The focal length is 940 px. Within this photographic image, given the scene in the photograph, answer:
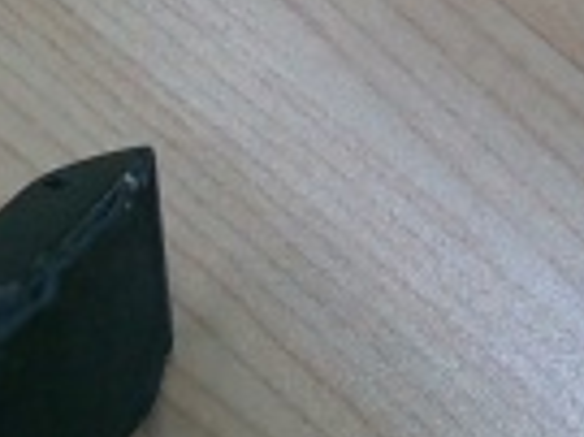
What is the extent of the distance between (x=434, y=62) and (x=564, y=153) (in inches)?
0.81

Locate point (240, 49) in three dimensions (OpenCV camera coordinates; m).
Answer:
(-0.006, -0.022, 0.123)

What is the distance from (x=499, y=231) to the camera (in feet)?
0.350

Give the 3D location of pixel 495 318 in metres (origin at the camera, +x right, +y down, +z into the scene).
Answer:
(0.023, 0.011, 0.103)

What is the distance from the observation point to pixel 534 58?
115mm

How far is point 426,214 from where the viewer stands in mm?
109

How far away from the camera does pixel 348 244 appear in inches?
4.30

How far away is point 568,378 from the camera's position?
99 millimetres

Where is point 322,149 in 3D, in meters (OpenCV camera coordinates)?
(0.004, -0.008, 0.115)

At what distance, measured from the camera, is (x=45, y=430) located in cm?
7.2

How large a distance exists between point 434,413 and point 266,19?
56 mm

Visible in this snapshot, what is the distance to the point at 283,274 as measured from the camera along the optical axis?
4.29 inches

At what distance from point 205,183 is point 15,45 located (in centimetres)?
3.4

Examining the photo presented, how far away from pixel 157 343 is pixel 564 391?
43 millimetres

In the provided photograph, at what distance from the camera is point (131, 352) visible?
8.5 cm

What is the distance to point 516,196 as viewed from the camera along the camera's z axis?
10.8 cm

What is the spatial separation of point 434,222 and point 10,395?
0.055 metres
